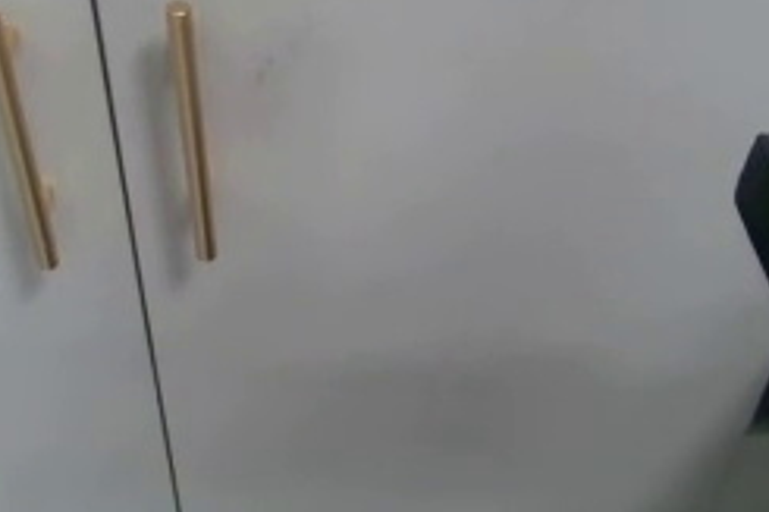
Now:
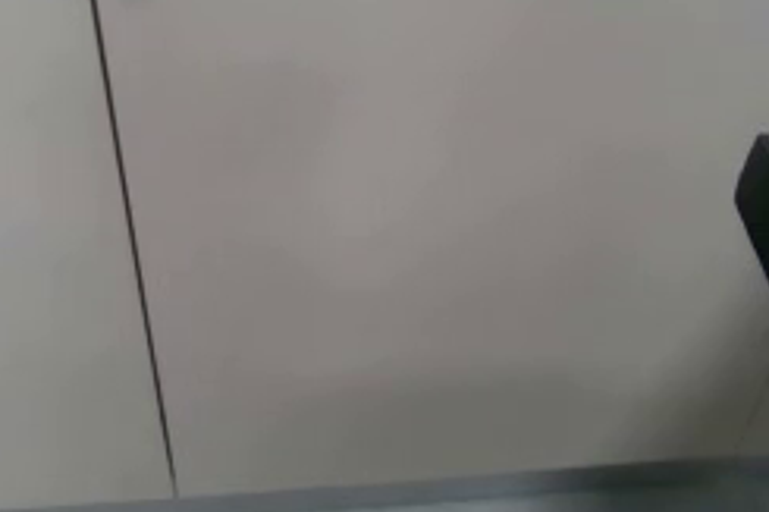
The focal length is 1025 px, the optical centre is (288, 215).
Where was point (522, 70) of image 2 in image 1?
[482, 339]
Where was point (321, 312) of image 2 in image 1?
[321, 500]
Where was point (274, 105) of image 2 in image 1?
[284, 367]
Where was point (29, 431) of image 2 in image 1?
out of view
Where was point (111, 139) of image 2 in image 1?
[153, 392]
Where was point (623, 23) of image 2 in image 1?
[562, 307]
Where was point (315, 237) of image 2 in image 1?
[316, 450]
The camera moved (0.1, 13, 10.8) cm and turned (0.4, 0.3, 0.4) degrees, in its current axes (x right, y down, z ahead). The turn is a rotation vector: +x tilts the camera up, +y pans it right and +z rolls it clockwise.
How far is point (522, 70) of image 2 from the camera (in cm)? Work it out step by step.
Match in image 1: (482, 339)
Lens distortion: small
Without the rotation = (482, 339) rotated by (-0.4, -0.3, -0.4) degrees = (477, 345)
Disparity in y = 345 − 70 = 275 px
Pixels from centre = 345 − 215 = 130 px
Depth = (focal length × move down − pixels from centre × move ahead) / disparity = (1025 × 13 − 130 × 10.8) / 275 = (13325 − 1404) / 275 = 11921 / 275 = 43.3 cm
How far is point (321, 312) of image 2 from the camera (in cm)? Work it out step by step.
Match in image 1: (321, 500)
Lens distortion: small
Without the rotation = (321, 500) rotated by (-0.4, -0.3, -0.4) degrees = (318, 507)
Disparity in y = 507 − 312 = 195 px
Pixels from centre = 507 − 215 = 292 px
Depth = (focal length × move down − pixels from centre × move ahead) / disparity = (1025 × 13 − 292 × 10.8) / 195 = (13325 − 3153.6) / 195 = 10171.4 / 195 = 52.2 cm
